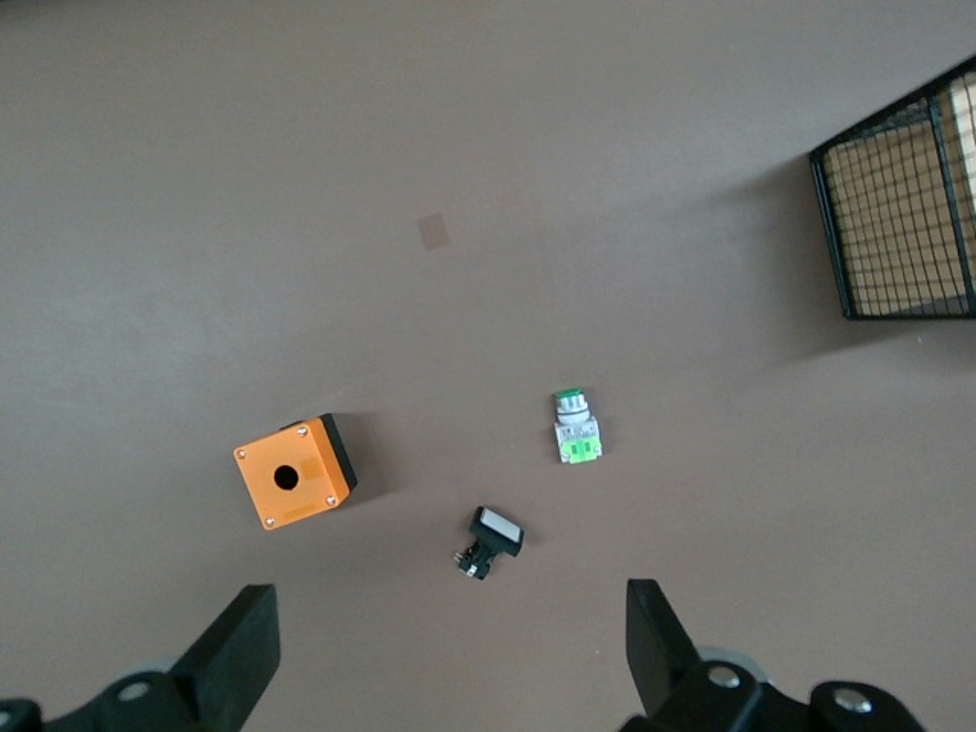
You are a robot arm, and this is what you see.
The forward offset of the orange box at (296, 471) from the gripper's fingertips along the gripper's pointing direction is 33.3 cm.
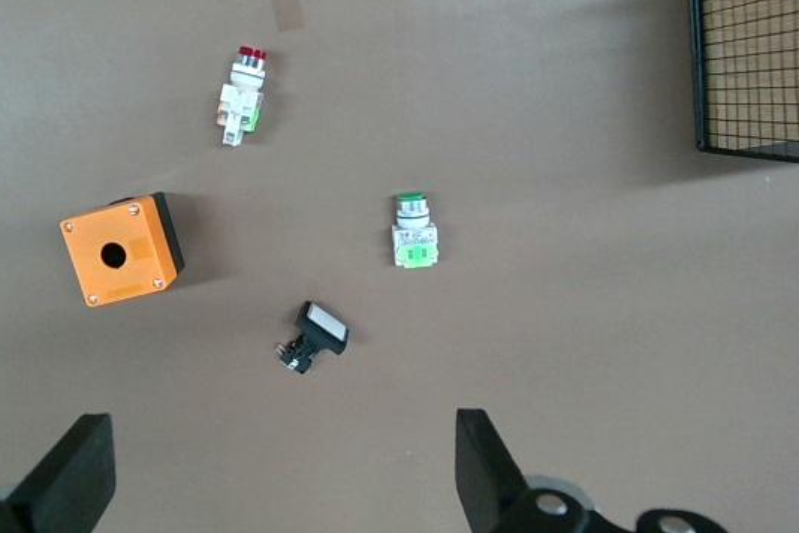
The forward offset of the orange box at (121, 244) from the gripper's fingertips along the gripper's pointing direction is 30.4 cm.
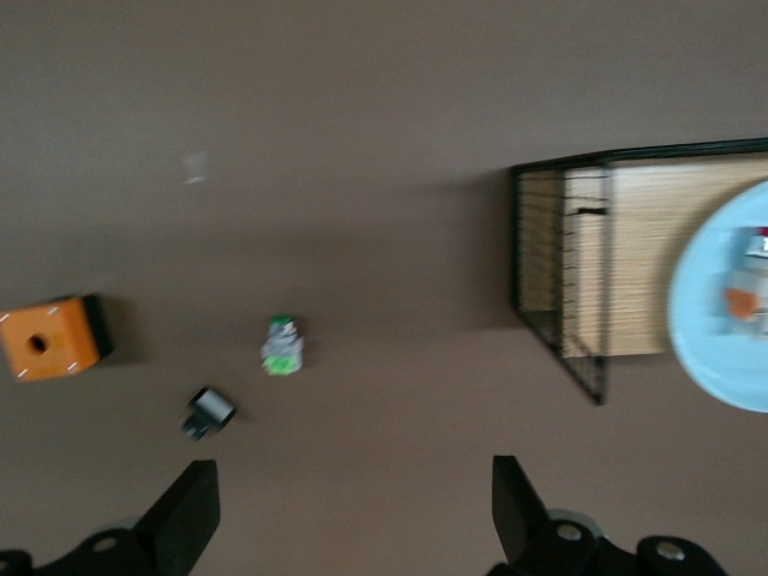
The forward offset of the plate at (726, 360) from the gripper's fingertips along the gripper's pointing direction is 20.2 cm.
